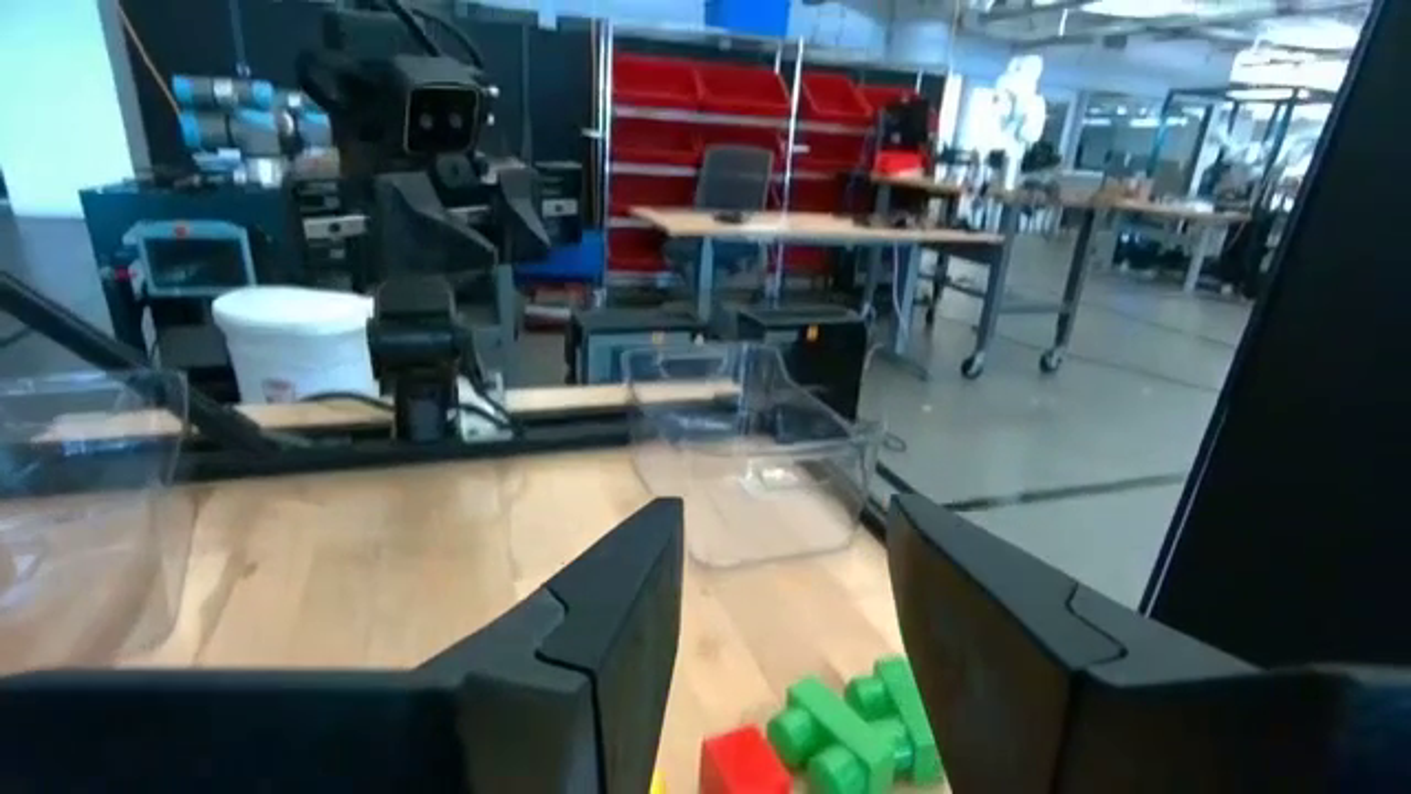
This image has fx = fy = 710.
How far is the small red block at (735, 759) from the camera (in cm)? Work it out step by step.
Real size: about 3.7 cm
Opposite edges: (702, 759), (777, 759)
Size in the image = 777 - 702 = 75 px
Distance from the camera = focal length * real size / size in the image = 710 * 3.7 / 75 = 35.0 cm
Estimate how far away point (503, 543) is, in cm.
57.4
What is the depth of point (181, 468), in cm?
62.1
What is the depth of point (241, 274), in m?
2.42
